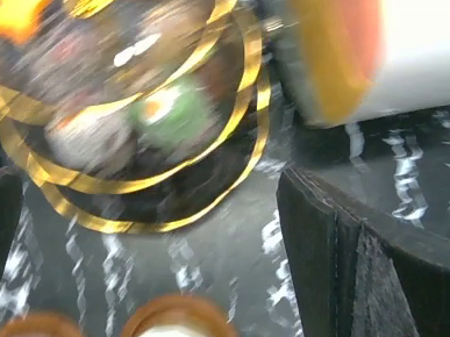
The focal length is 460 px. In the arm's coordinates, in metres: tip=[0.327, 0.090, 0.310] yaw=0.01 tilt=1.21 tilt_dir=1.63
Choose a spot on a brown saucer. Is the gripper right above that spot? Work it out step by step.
Brown saucer: pixel (50, 323)
Spot straight below the gripper: (196, 244)
Error right in the picture: about -0.133 m
Error up in the picture: about -0.069 m
Picture right, in the arm's axes = (cos(yaw), sin(yaw)) = (cos(0.01), sin(0.01)) = (1.000, 0.010)
Picture up, in the arm's axes = (-sin(yaw), cos(yaw)) = (-0.010, 1.000)
Move = error right * picture right + error up * picture up = -0.133 * (1.000, 0.010) + (-0.069) * (-0.010, 1.000) = (-0.132, -0.070) m
Goal = tip + move = (0.327, 0.090) + (-0.132, -0.070) = (0.195, 0.020) m
Length of the move = sqrt((-0.132)^2 + (-0.070)^2) = 0.149 m
Lined up (within 0.02 m)? 0.149 >= 0.02, so no
